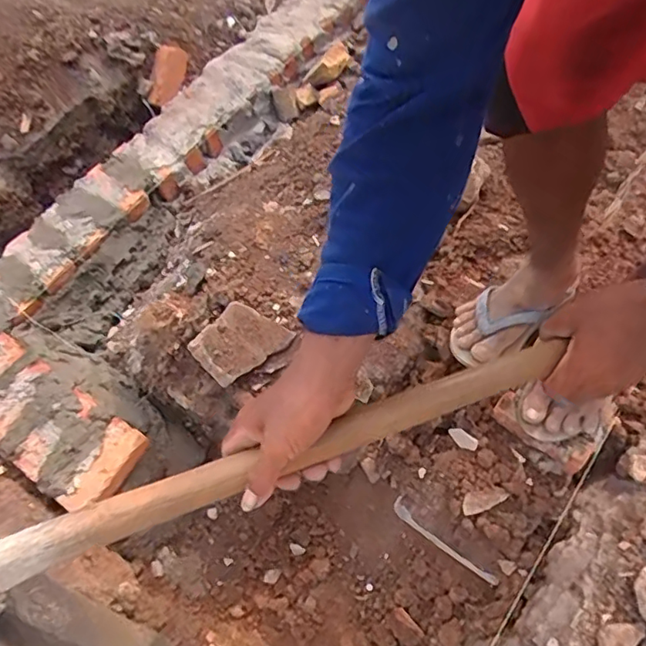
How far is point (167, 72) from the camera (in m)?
1.351
